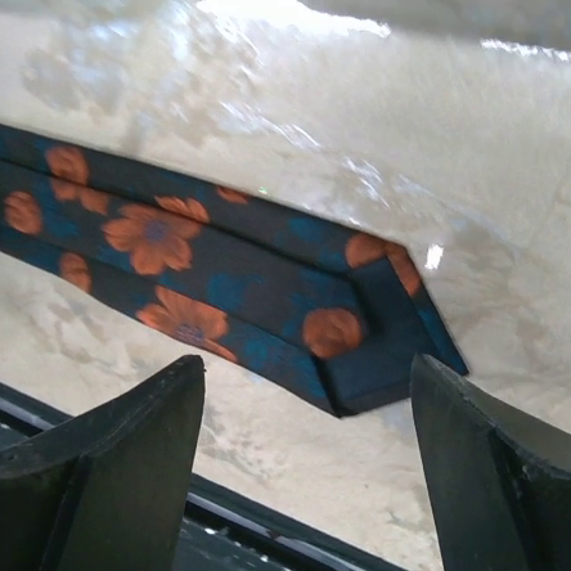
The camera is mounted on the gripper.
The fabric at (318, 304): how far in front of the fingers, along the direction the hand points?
~1.7 in
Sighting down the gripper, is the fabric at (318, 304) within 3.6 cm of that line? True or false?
true
